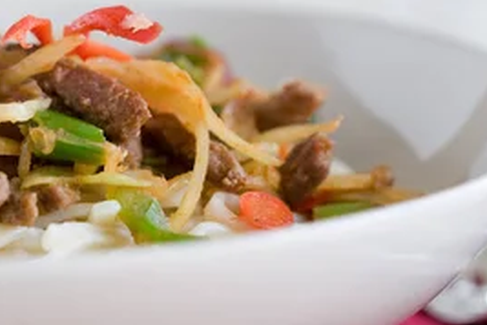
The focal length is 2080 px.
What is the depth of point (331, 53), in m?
0.748
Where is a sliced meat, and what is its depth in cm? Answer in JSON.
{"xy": [99, 99], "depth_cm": 58.8}
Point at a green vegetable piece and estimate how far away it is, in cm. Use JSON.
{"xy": [146, 218], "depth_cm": 56.4}
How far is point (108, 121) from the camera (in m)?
0.588
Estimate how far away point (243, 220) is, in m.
0.592
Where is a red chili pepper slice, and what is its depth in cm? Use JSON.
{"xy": [117, 24], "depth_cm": 60.8}
